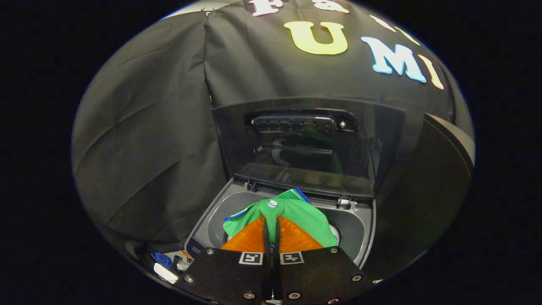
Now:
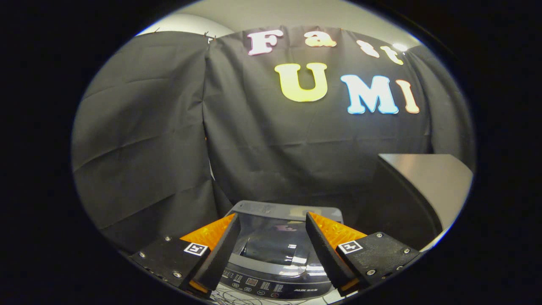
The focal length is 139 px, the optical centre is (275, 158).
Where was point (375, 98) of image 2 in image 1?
[401, 63]
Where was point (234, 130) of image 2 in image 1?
[242, 85]
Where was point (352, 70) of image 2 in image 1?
[372, 34]
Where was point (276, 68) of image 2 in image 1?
[285, 25]
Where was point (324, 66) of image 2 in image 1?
[340, 26]
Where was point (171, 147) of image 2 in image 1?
[172, 111]
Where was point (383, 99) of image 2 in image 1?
[410, 66]
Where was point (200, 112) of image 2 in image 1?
[202, 71]
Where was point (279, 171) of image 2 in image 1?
hidden
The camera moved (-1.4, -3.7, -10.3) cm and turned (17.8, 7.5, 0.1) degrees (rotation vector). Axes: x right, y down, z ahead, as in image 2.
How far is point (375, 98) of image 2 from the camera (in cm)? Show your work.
In image 1: (401, 63)
Lens distortion: too large to triangulate
Estimated depth ≈ 62.1 cm
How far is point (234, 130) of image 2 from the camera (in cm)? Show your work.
In image 1: (242, 85)
Lens distortion: too large to triangulate
Estimated depth ≈ 78.5 cm
